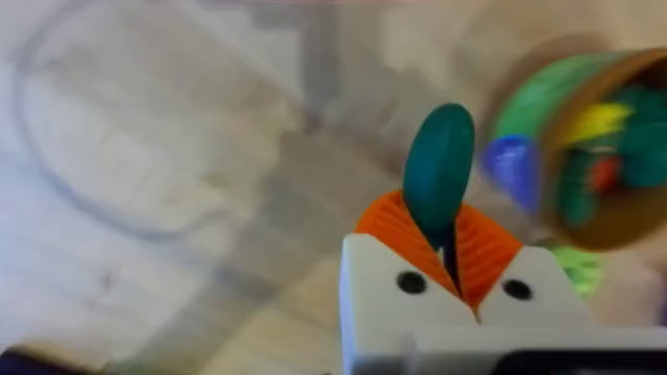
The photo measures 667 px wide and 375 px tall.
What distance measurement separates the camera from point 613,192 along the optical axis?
308mm

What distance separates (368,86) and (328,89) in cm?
3.1

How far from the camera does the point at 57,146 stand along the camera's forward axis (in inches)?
10.35

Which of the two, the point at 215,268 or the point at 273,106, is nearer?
the point at 273,106

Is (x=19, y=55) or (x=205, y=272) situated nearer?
(x=19, y=55)

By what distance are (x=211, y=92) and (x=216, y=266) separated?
14.5cm

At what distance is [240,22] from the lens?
0.254 meters

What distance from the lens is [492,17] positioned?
28.4 cm

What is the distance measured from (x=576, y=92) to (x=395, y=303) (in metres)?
0.204

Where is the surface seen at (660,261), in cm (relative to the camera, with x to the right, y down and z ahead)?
(38.0, 8.2, 43.8)

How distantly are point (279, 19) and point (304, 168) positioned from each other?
11.0 centimetres

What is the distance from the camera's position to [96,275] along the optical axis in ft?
0.996

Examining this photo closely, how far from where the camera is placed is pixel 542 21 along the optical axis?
0.963ft

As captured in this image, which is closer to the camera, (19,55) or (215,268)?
(19,55)

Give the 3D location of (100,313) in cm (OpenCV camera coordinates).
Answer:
(-19.2, 10.2, 31.6)

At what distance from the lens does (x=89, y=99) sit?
255 millimetres

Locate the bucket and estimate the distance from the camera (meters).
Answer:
(584, 146), 0.256 meters

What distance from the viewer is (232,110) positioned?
0.908 ft
